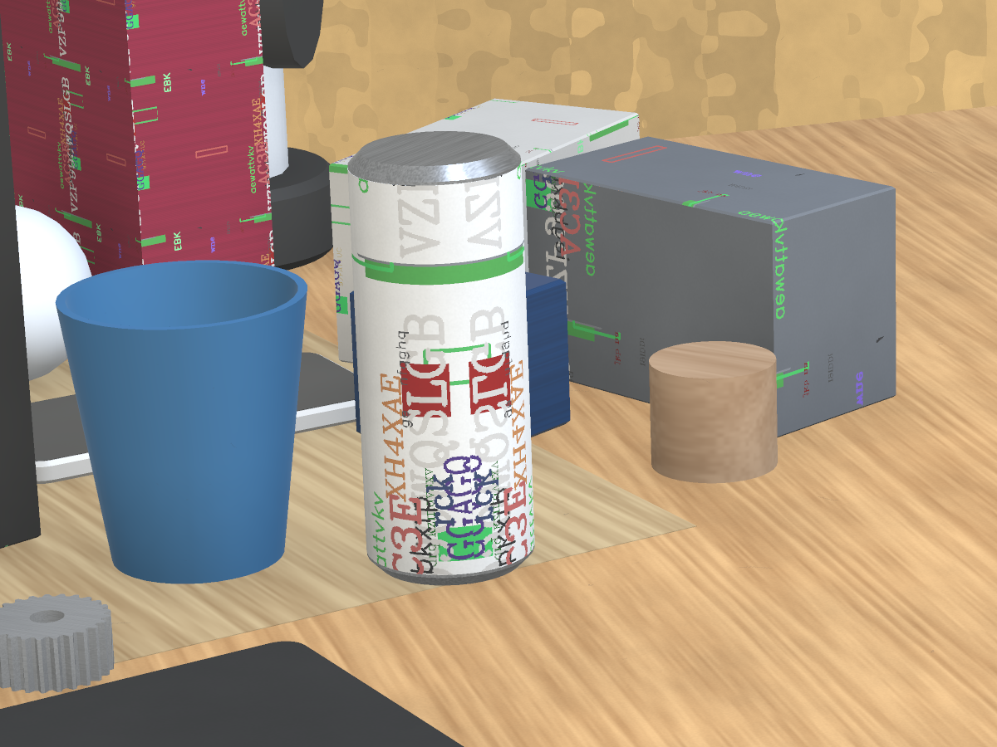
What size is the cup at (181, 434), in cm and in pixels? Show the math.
Actual size: about 10.8 cm
Edge pixels: (181, 261), (181, 583)
Apparent size = 583 - 261 = 322 px
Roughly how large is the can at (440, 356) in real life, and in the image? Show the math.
Actual size: about 14.0 cm
Edge pixels: (433, 131), (449, 585)
Apparent size = sqrt((449 - 433)^2 + (585 - 131)^2) = 454 px
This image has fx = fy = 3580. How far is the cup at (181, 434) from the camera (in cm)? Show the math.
Depth = focal length * actual size / apparent size = 3580 * 10.8 / 322 = 120.1 cm
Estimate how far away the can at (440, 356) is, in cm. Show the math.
Depth = focal length * actual size / apparent size = 3580 * 14.0 / 454 = 110.4 cm
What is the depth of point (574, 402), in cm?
128.3
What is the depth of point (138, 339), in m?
1.085
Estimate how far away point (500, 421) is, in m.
1.096
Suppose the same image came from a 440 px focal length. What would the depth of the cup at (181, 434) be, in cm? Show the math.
Depth = focal length * actual size / apparent size = 440 * 10.8 / 322 = 14.8 cm
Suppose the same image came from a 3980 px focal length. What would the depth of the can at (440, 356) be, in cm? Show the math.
Depth = focal length * actual size / apparent size = 3980 * 14.0 / 454 = 122.7 cm
